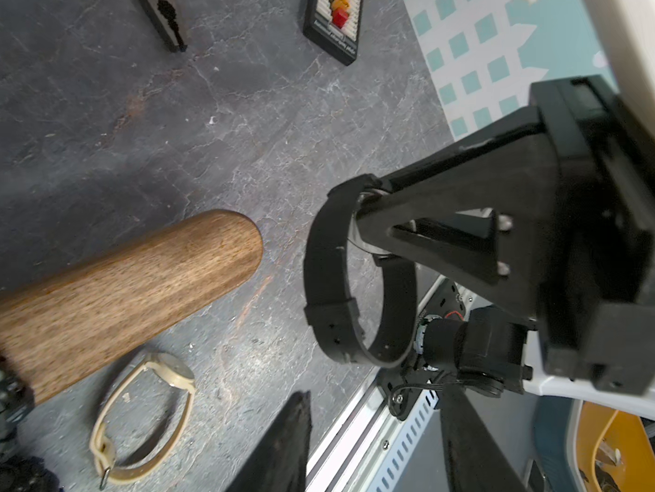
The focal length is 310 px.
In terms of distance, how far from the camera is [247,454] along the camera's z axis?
29.6cm

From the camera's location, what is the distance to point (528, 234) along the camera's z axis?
96 mm

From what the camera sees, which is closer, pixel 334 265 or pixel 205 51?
pixel 334 265

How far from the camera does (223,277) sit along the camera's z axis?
215 millimetres

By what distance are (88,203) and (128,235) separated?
3.0 cm

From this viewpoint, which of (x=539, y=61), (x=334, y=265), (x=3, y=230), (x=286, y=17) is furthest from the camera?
(x=539, y=61)

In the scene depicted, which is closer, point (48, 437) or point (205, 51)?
point (48, 437)

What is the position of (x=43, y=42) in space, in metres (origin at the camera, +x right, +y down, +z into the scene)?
(-0.189, -0.130, 0.239)

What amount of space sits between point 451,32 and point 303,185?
385 millimetres

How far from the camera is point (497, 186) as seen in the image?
94 millimetres

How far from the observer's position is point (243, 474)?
0.070 meters

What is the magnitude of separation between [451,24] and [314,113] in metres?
0.320

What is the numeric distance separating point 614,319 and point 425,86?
50.1 cm

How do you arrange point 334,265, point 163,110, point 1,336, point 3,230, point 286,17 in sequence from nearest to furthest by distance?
point 334,265, point 1,336, point 3,230, point 163,110, point 286,17

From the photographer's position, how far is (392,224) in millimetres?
129

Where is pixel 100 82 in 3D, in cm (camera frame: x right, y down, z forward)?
(-16.4, -11.3, 25.5)

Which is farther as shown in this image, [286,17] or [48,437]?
[286,17]

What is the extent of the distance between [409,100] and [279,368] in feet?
1.275

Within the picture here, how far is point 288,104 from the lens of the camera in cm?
34.2

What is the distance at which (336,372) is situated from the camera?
1.160ft

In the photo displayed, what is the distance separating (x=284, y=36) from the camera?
34.5cm

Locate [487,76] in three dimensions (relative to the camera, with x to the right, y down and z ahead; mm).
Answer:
(268, -266, 480)

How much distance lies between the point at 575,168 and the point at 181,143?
28.5 centimetres
